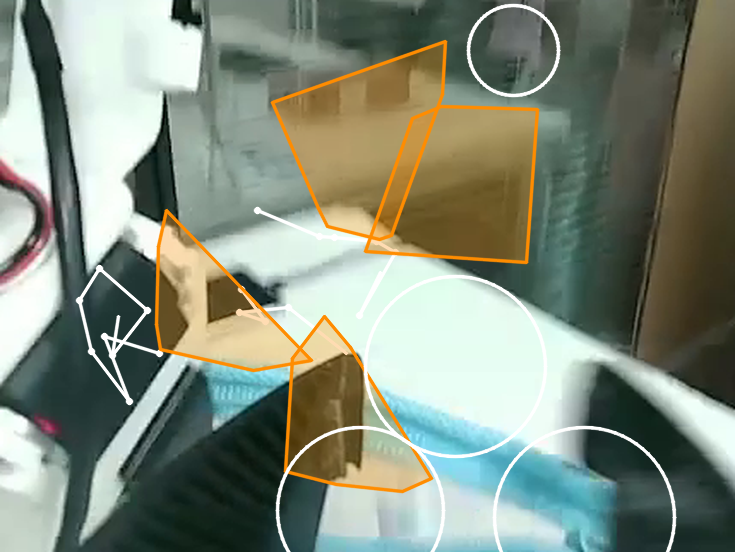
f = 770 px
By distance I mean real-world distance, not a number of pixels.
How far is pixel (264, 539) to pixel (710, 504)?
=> 0.053 m
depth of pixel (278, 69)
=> 0.798 m
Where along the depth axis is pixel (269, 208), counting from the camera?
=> 0.849 m
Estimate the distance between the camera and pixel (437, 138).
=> 0.955 m
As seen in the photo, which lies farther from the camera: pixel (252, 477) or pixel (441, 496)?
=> Pixel (441, 496)
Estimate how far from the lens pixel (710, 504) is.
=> 0.091 m
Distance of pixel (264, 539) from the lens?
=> 0.092 m
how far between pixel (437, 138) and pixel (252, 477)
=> 0.880 m
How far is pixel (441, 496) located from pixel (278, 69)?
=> 0.526 m
